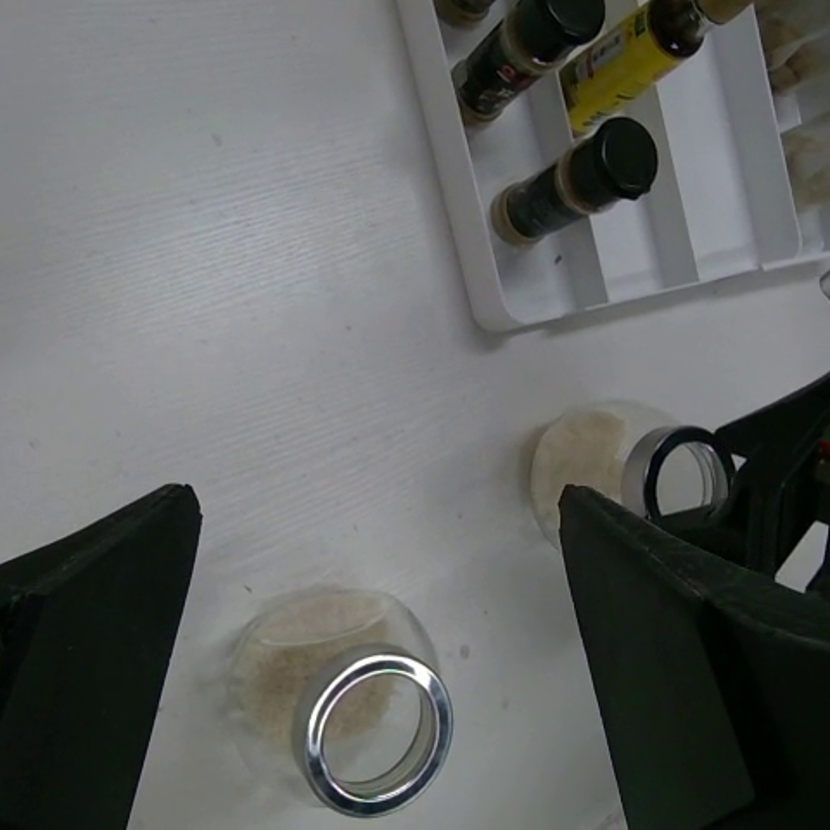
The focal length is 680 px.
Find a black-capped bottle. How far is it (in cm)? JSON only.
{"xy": [609, 168], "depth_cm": 33.3}
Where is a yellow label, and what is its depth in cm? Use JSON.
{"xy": [628, 61], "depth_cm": 37.0}
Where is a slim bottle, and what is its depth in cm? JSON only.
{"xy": [663, 33], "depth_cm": 34.9}
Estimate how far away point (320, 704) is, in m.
0.268
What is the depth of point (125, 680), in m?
0.112
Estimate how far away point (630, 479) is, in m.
0.346
